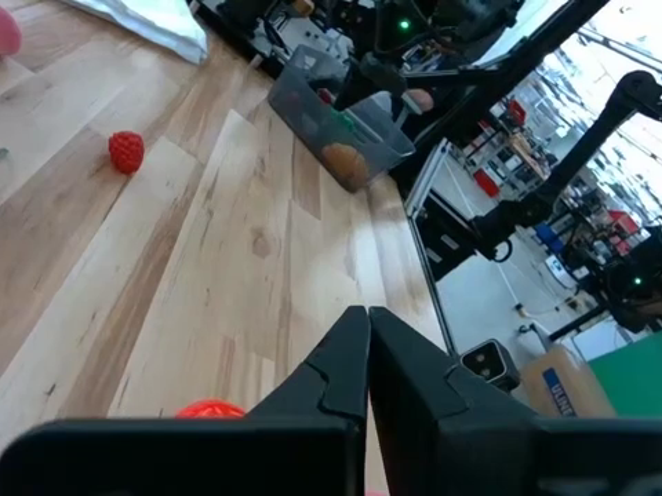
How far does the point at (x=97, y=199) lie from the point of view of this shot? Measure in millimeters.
277 mm.

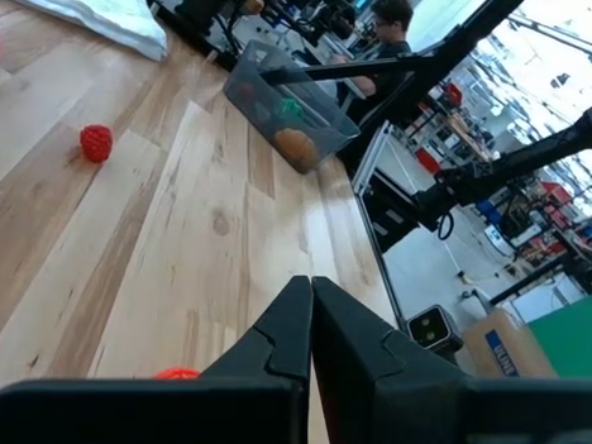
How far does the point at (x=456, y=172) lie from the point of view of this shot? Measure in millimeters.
858 mm.

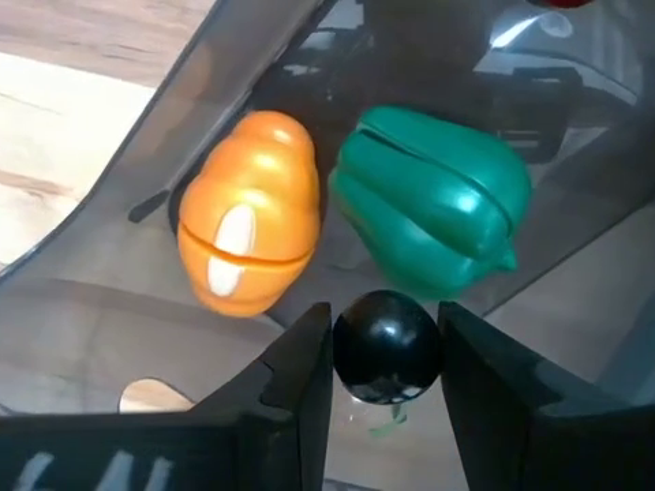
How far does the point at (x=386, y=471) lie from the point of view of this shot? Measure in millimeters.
225 mm.

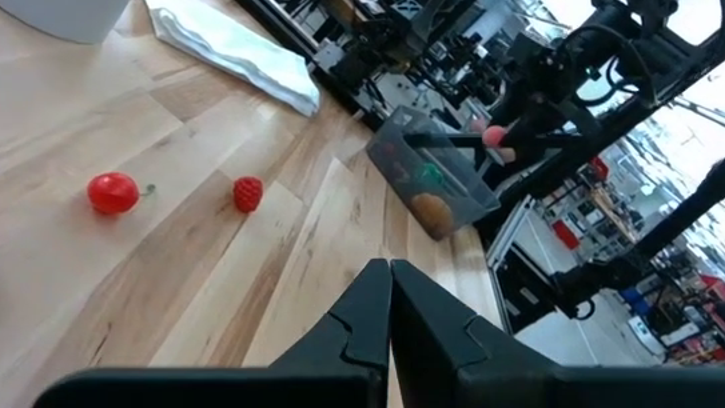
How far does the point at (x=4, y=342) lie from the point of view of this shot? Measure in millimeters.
171 mm.

